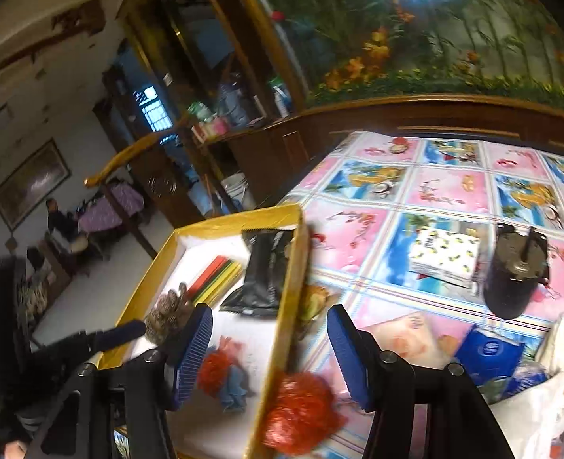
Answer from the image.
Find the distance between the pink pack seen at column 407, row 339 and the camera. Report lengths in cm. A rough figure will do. roughly 14 cm
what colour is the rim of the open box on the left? the rim is yellow.
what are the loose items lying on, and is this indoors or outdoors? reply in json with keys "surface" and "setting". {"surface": "table with a colourful patterned cover", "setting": "indoors"}
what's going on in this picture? a gripper with dark blue-tipped fingers is reaching over a table that holds an open box of odds and ends, some packs and a dark container, with a room in the background.
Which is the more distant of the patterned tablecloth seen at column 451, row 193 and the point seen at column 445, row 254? the patterned tablecloth
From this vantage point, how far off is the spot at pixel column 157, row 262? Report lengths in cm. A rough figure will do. roughly 35 cm
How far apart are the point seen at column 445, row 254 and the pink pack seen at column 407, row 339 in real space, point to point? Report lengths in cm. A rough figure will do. roughly 11 cm
